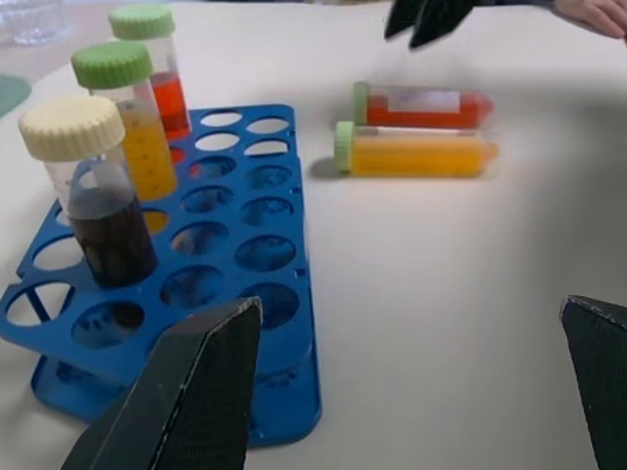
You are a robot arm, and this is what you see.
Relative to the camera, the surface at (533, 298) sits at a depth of 26.9cm.
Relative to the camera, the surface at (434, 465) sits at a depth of 20.1cm.
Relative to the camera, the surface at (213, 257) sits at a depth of 25.2cm.
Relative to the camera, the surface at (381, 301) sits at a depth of 27.8cm.
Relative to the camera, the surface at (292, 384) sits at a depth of 23.4cm.
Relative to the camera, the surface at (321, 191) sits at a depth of 37.0cm.
